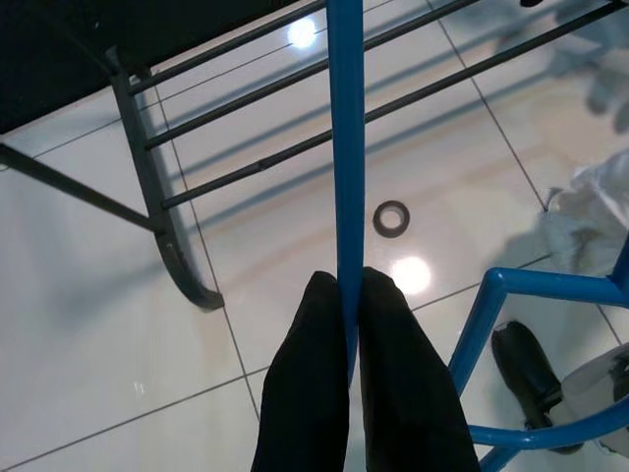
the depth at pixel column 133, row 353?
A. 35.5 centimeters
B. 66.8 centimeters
B. 66.8 centimeters
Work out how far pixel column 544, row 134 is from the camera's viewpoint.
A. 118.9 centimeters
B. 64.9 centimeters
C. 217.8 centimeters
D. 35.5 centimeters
B. 64.9 centimeters
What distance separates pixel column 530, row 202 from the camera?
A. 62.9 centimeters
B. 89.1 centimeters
A. 62.9 centimeters
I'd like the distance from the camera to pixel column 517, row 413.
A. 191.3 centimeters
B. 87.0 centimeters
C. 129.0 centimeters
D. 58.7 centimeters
D. 58.7 centimeters
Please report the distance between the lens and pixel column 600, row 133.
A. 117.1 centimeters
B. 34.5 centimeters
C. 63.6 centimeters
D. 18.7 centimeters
C. 63.6 centimeters
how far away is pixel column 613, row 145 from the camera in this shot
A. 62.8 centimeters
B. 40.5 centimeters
A. 62.8 centimeters
